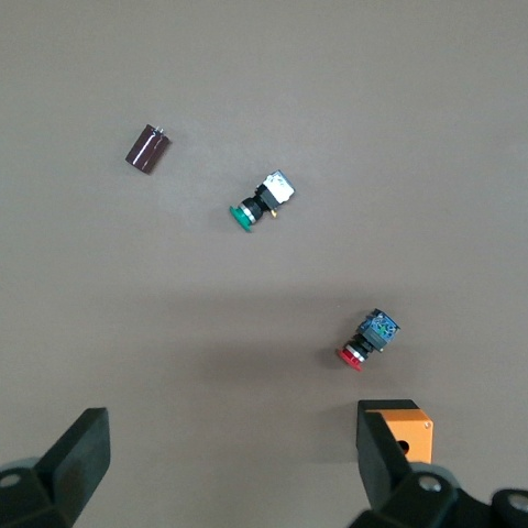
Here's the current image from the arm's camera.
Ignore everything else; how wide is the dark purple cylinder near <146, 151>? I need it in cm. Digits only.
3.0
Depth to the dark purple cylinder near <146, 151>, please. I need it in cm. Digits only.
50.5
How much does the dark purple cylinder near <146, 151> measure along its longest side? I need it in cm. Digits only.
5.5
